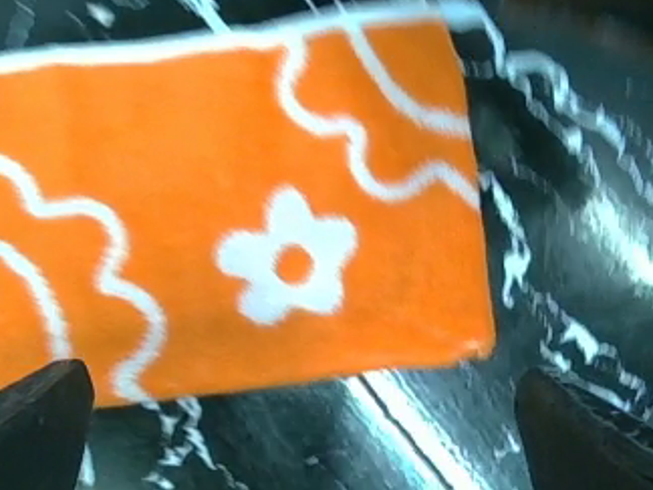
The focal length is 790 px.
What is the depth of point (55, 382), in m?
0.132
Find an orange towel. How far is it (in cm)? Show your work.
Location: (200, 212)
Endpoints: (85, 47), (128, 401)
Apparent size = √((128 - 85)² + (401 - 47)²) = 357 px
True size ≈ 13.1 cm
Distance from the camera = focal length · true size / apparent size = 790 · 13.1 / 357 = 29.0 cm
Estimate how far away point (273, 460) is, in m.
0.295
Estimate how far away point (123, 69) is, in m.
0.288
